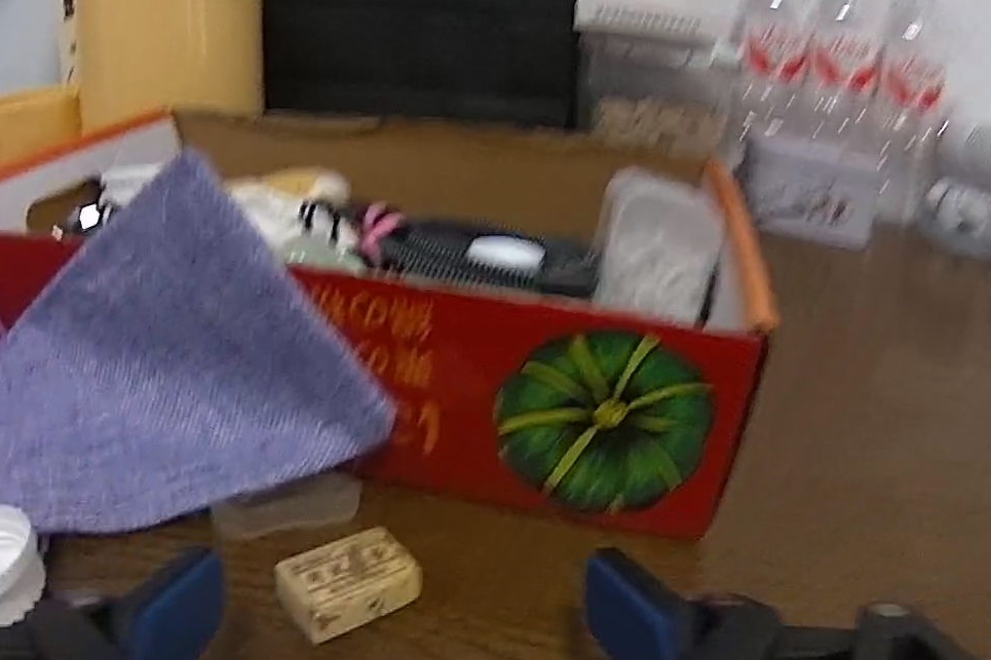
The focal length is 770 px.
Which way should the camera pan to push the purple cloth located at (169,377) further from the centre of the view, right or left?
right

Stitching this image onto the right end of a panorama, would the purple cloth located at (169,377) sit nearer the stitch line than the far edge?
yes

